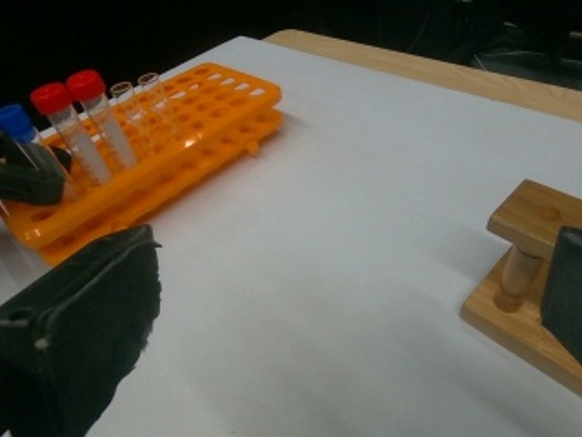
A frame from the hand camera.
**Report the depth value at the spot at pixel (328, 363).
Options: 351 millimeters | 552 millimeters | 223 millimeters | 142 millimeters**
223 millimeters

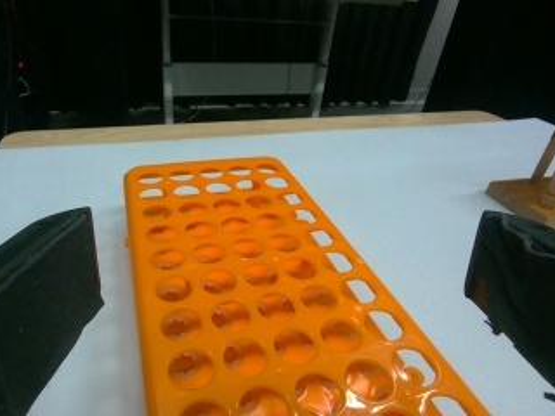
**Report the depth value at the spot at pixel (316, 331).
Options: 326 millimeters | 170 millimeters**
170 millimeters

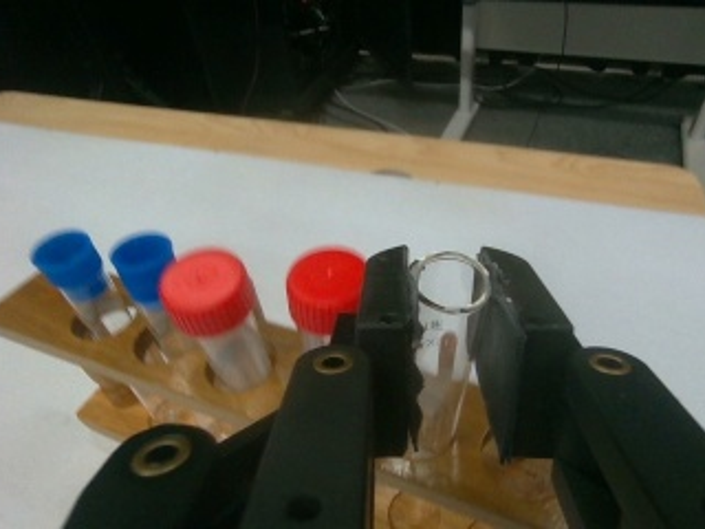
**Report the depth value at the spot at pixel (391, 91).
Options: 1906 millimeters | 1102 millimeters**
1906 millimeters

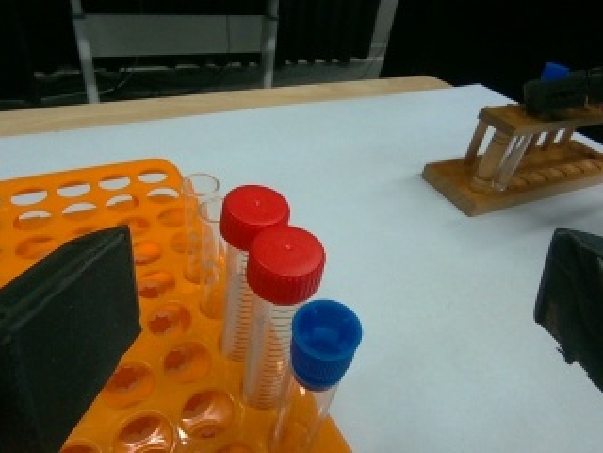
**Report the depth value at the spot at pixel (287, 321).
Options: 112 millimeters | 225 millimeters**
112 millimeters

